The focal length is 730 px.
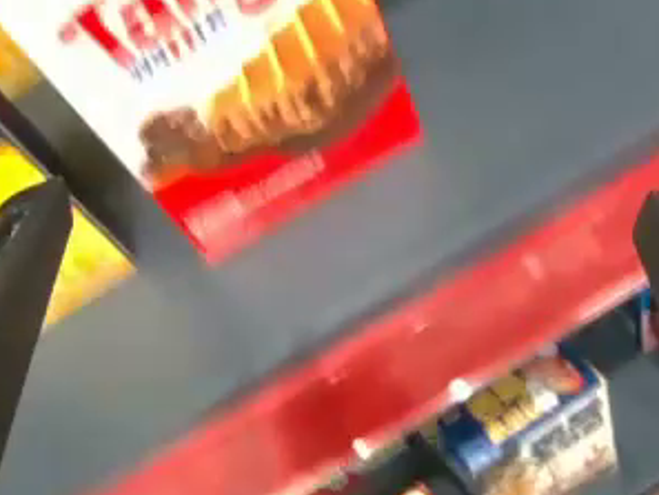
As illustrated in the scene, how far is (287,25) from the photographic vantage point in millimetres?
218

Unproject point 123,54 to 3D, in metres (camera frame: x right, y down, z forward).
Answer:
(-0.057, -0.054, 0.200)

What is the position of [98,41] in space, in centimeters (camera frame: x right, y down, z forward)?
(-6.2, -5.6, 19.5)

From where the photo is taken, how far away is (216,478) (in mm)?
249

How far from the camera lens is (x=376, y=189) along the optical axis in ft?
0.905

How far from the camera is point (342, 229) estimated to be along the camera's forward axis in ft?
0.885

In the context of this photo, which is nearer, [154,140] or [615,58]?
[154,140]

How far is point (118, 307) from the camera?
285 mm

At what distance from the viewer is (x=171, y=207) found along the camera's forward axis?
250mm

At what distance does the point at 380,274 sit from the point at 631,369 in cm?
43.9

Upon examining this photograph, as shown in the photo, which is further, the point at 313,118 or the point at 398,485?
the point at 398,485

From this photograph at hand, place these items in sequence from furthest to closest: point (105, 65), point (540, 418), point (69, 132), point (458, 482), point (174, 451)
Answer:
point (458, 482) → point (540, 418) → point (69, 132) → point (174, 451) → point (105, 65)

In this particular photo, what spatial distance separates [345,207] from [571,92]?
3.65 inches

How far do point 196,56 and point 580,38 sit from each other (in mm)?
155

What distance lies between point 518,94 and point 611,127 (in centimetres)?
3.8

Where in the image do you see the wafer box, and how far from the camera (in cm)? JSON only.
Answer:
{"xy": [185, 45], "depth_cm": 20.7}

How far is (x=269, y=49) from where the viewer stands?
221 millimetres

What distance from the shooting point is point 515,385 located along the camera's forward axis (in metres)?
0.478
